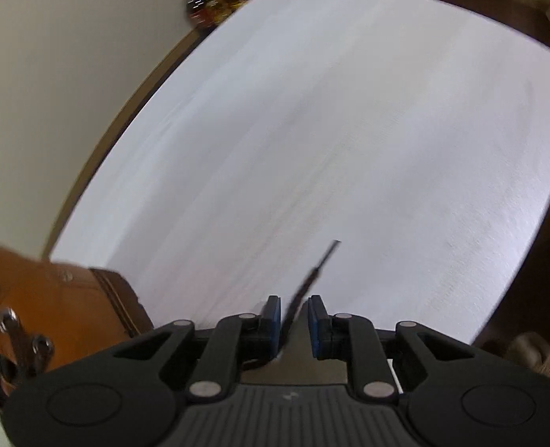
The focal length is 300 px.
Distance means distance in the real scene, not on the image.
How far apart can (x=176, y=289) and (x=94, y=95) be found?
159.4cm

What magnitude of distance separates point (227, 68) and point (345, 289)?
0.221m

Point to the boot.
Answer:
(52, 304)

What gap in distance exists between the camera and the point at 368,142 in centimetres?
17.5

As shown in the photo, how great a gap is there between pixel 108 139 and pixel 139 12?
758 mm

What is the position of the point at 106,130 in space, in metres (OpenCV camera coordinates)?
(-0.976, -0.541, 1.441)

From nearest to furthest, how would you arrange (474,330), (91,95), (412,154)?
1. (474,330)
2. (412,154)
3. (91,95)

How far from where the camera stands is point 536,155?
13.0 centimetres

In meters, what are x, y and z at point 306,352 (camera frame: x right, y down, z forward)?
(0.016, 0.065, 0.138)

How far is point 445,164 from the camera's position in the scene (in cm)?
15.3

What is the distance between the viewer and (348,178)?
0.173 meters

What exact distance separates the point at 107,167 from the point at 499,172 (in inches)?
13.24

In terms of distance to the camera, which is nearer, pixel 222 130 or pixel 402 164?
pixel 402 164

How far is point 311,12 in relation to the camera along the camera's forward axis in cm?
23.9

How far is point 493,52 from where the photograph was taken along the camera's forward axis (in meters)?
0.159

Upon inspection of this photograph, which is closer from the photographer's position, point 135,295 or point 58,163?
point 135,295

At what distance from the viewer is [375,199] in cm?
16.3

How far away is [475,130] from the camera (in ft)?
0.494
